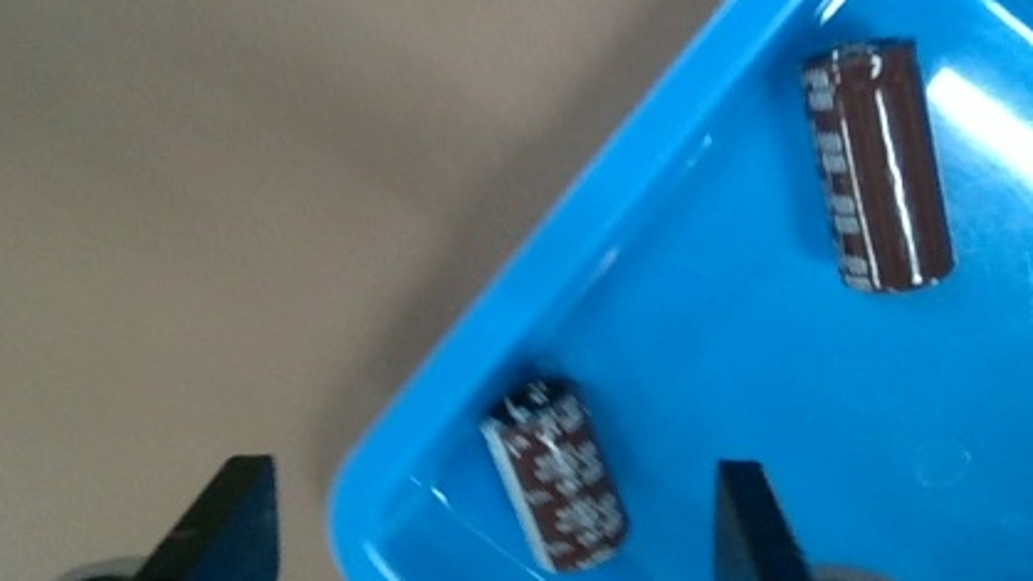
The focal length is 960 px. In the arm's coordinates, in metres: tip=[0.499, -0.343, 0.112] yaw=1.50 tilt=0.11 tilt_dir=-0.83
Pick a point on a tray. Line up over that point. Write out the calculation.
Tray: pixel (475, 406)
Spot straight below the gripper: (548, 316)
Offset right in the image ≈ -0.019 m
Offset up in the image ≈ -0.021 m
Image right, in the arm's axes = (cos(yaw), sin(yaw)) = (cos(1.50), sin(1.50)) = (0.071, 0.997)
Image up, in the arm's axes = (-sin(yaw), cos(yaw)) = (-0.997, 0.071)
Move = offset right * image right + offset up * image up = -0.019 * (0.071, 0.997) + (-0.021) * (-0.997, 0.071) = (0.020, -0.020) m
Goal = tip + move = (0.499, -0.343) + (0.020, -0.020) = (0.519, -0.363) m
Length of the move = sqrt(0.020^2 + (-0.020)^2) = 0.028 m
Lined up to begin with (within 0.02 m)? 0.028 >= 0.02, so no
